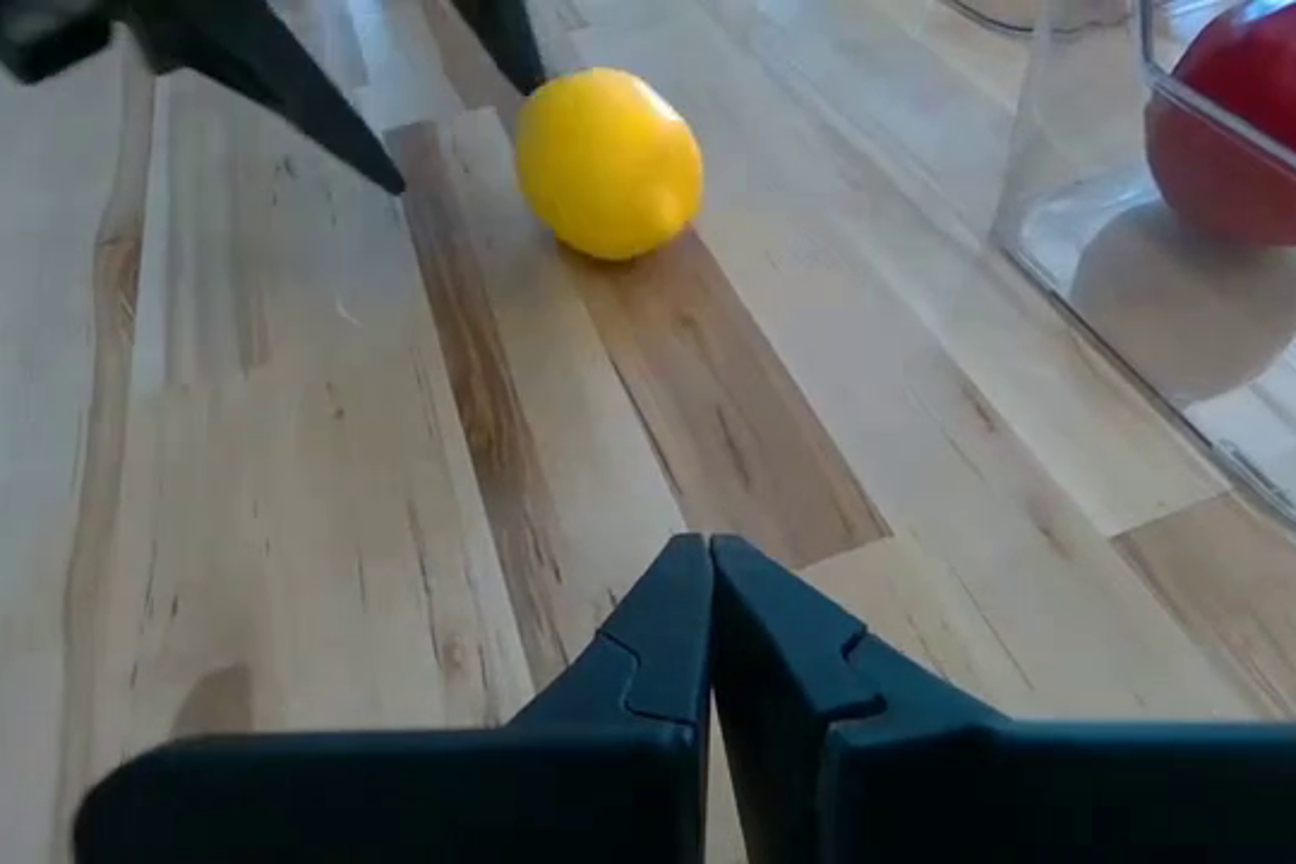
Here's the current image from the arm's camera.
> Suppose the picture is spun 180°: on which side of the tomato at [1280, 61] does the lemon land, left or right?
right
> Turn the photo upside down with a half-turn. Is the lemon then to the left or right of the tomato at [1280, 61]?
right
